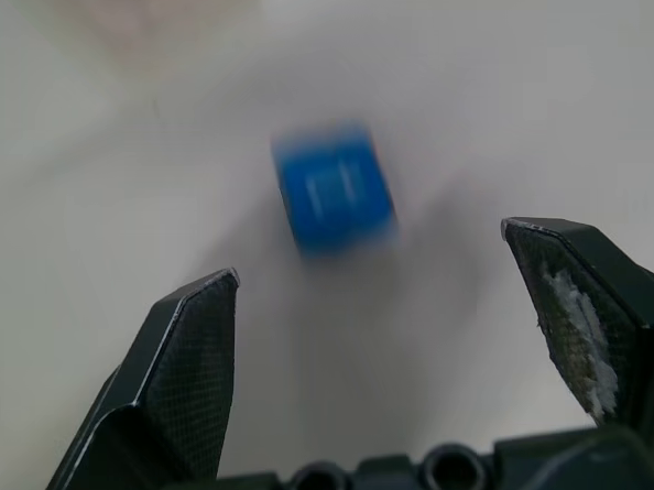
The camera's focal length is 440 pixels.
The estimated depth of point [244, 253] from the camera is 12.7cm.
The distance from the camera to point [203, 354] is 7.9cm.
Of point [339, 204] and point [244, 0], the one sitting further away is point [244, 0].
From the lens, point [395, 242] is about 13.4cm away.
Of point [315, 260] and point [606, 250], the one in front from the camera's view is point [606, 250].
